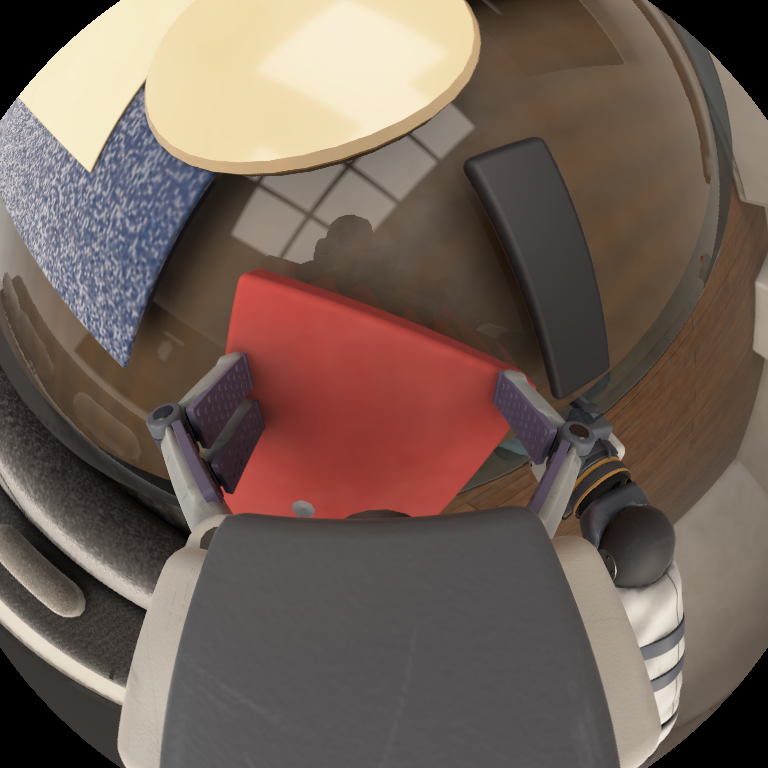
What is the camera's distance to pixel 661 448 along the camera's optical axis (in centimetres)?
95.2

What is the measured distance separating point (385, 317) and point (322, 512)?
0.141 m

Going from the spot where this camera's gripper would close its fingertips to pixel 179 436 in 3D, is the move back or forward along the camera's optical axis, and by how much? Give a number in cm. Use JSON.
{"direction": "back", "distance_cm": 6.6}

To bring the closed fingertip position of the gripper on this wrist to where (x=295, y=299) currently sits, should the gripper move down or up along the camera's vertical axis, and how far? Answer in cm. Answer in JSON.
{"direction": "up", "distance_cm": 3.8}

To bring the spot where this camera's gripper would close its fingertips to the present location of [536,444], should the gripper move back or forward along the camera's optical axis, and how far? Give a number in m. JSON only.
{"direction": "back", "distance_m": 0.036}

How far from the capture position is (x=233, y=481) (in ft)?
0.335

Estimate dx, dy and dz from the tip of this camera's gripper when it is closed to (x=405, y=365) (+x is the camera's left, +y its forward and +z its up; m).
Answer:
(-0.013, -0.006, 0.011)

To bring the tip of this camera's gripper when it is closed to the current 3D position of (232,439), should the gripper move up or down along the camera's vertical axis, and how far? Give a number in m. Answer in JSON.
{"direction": "down", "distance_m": 0.021}

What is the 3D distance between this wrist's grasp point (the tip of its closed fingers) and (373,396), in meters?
0.004

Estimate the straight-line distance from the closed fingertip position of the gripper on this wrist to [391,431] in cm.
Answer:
2.7

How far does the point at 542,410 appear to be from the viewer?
0.098 metres

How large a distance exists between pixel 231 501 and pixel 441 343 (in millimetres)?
184

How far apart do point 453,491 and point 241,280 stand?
173mm

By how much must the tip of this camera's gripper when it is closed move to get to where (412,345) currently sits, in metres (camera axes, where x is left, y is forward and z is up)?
(-0.016, -0.010, 0.019)

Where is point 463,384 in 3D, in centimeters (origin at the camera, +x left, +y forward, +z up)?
(-3.9, 13.3, 0.0)

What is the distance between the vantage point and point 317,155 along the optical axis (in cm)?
8.8

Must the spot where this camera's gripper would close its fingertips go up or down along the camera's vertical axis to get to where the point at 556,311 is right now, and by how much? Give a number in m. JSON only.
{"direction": "up", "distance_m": 0.040}

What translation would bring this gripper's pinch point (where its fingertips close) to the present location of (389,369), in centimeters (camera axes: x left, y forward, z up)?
(-0.6, -0.5, 0.9)

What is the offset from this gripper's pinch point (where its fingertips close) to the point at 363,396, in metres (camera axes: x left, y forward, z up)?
(0.006, 0.002, -0.004)

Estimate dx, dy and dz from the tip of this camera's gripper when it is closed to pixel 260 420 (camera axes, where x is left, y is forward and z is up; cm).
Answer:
(6.0, 0.2, -1.6)
